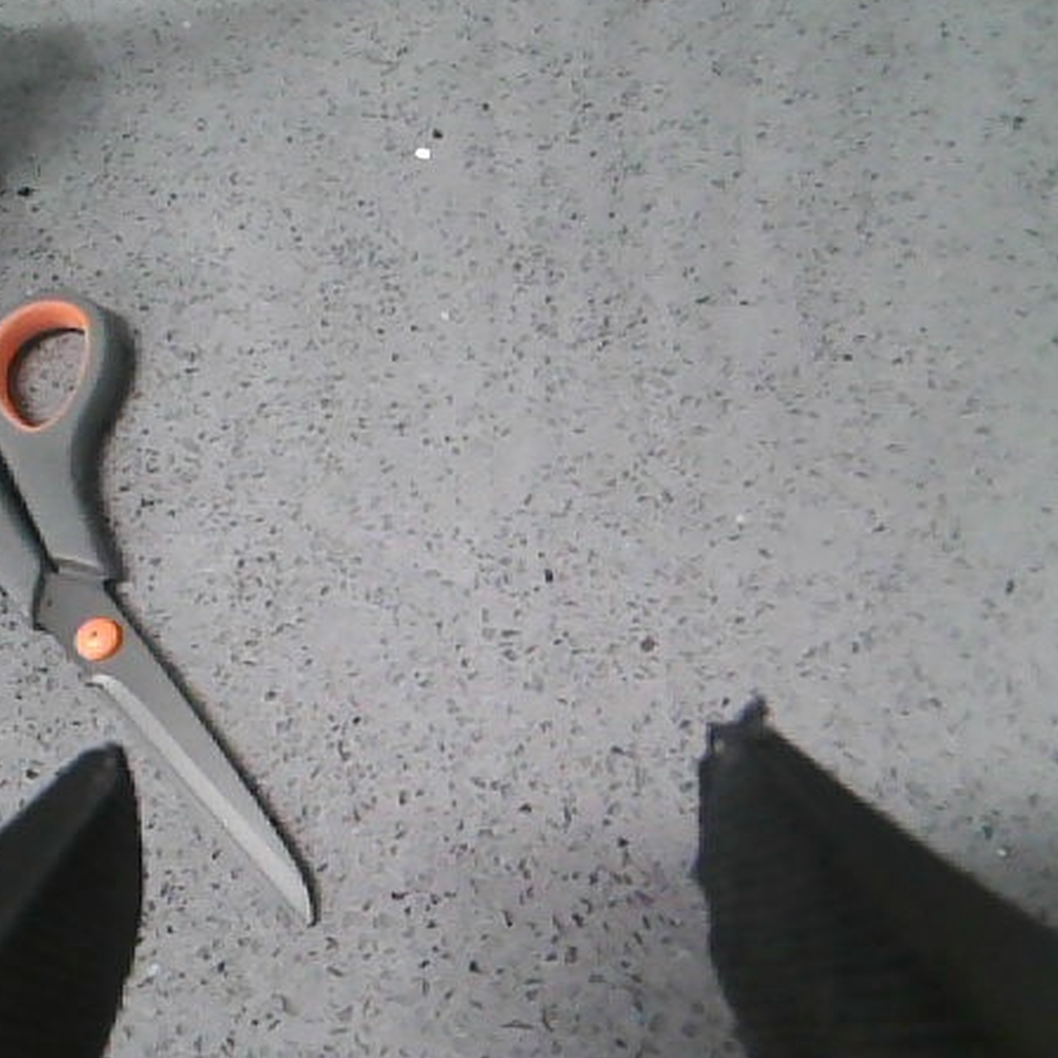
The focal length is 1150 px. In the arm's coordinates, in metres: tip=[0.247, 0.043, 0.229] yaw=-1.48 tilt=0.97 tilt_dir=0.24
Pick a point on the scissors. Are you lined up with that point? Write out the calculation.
Scissors: at (22, 520)
Spot straight below the gripper: (571, 1029)
Gap right in the image ~ -0.122 m
Gap up in the image ~ 0.122 m
Image right, in the arm's axes = (cos(yaw), sin(yaw)) = (cos(-1.48), sin(-1.48)) = (0.091, -0.996)
Image up, in the arm's axes = (-sin(yaw), cos(yaw)) = (0.996, 0.091)
Move = gap right * image right + gap up * image up = -0.122 * (0.091, -0.996) + 0.122 * (0.996, 0.091) = (0.110, 0.133) m
New position = tip + move = (0.247, 0.043) + (0.110, 0.133) = (0.357, 0.176) m
Distance to move = sqrt(0.110**2 + 0.133**2) = 0.173 m
Lined up (within 0.02 m)? 0.173 >= 0.02, so no
